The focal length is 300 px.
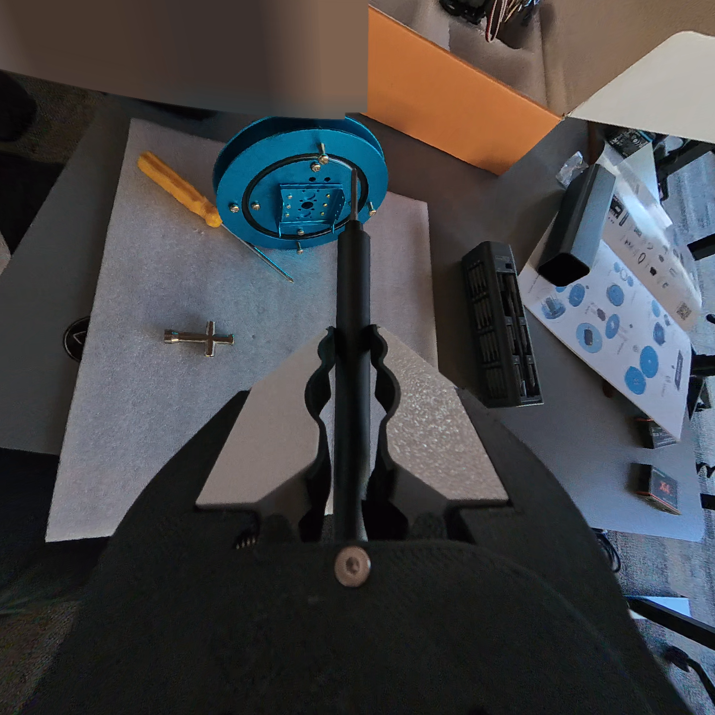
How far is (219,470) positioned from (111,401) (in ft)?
0.611

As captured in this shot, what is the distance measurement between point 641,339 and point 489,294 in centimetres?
27.7

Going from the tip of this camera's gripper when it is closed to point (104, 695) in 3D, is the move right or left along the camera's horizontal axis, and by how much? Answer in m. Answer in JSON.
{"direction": "left", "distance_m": 0.031}

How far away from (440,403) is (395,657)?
0.059 m

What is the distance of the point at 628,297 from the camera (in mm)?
422

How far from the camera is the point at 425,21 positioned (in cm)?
30.8

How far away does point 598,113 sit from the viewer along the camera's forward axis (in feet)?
1.045

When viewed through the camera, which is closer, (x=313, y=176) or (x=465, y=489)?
(x=465, y=489)

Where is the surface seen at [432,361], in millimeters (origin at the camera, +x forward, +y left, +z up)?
(297, -74, -4)

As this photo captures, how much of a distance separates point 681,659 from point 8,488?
209.7cm

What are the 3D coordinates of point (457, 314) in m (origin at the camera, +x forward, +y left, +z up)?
(0.325, -0.108, 0.047)

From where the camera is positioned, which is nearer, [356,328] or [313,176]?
[356,328]

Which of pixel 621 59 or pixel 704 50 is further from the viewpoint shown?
pixel 621 59

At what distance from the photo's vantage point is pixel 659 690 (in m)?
0.041

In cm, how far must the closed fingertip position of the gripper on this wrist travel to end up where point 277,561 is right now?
11.4

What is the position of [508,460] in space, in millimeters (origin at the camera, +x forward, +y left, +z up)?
(73, -37, -25)

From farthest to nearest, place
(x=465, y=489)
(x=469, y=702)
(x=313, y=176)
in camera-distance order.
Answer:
(x=313, y=176), (x=465, y=489), (x=469, y=702)

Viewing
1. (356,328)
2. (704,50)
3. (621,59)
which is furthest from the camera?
(621,59)

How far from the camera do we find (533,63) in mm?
339

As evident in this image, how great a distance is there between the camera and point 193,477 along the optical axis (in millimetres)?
69

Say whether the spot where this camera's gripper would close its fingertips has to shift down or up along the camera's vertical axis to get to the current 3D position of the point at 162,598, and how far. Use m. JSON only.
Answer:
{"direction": "down", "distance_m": 0.051}

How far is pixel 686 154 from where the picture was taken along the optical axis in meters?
1.360

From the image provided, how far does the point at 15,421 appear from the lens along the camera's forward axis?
185 mm

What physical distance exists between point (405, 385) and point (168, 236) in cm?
23.9

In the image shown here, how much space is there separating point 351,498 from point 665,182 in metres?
2.605

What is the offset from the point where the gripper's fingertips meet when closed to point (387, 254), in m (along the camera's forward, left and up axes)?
(0.153, -0.033, 0.091)

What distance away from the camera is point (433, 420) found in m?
0.083
